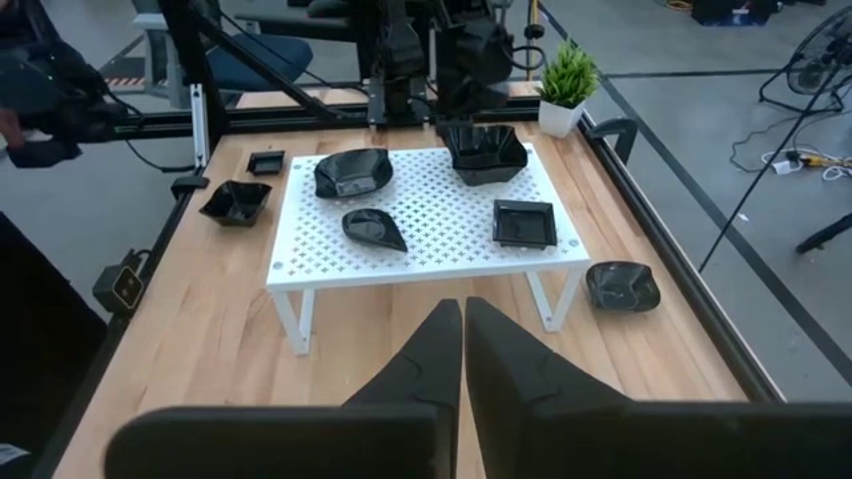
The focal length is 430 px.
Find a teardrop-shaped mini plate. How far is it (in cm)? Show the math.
Position in the image: (370, 228)
Endpoints: (342, 220), (399, 232)
Span in the image = √((399 − 342)² + (232 − 220)²) = 58 px
Real span ≈ 6.1 cm
Depth = focal length × real span ÷ span in the image = 430 × 6.1 ÷ 58 = 45.2 cm
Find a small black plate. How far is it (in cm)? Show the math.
Position in the image: (525, 224)
Endpoints: (493, 222), (554, 226)
Span in the image = √((554 − 493)² + (226 − 222)²) = 61 px
Real span ≈ 6.2 cm
Depth = focal length × real span ÷ span in the image = 430 × 6.2 ÷ 61 = 43.7 cm
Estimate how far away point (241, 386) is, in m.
0.47
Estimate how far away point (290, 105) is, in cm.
89.9
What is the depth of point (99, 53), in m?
2.95
